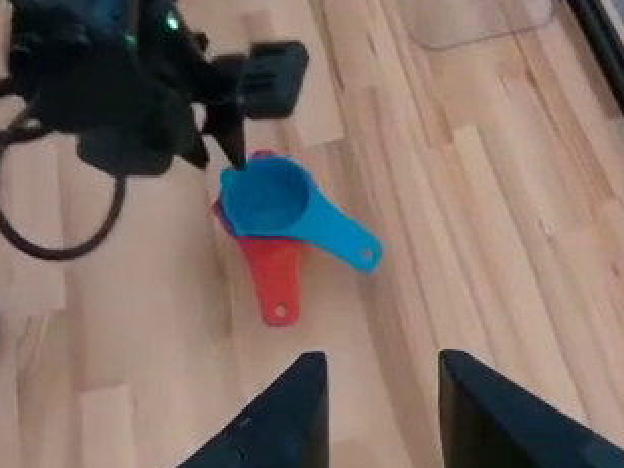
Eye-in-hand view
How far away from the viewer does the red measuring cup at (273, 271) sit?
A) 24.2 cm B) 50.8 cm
B
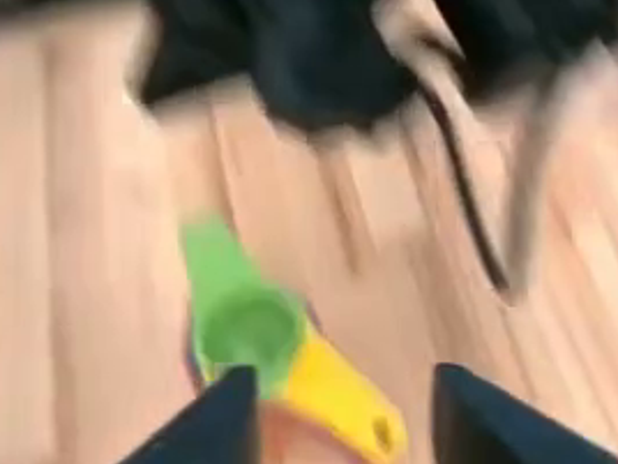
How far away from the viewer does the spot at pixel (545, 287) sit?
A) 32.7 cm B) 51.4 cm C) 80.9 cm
B
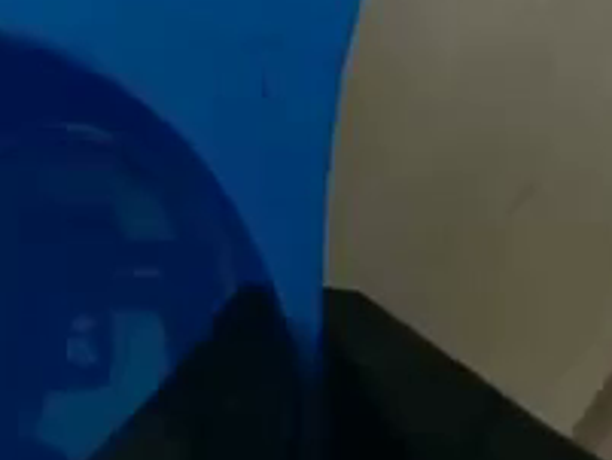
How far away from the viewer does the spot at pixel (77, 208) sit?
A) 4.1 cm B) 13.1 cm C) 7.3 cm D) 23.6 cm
B
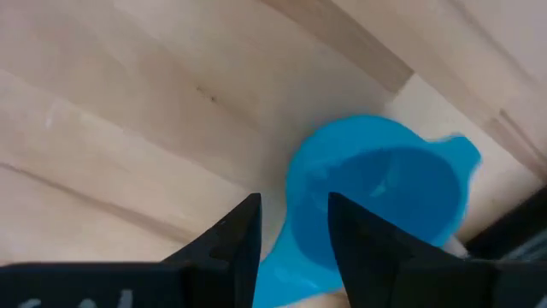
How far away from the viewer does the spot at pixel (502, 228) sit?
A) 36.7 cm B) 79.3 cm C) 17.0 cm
C
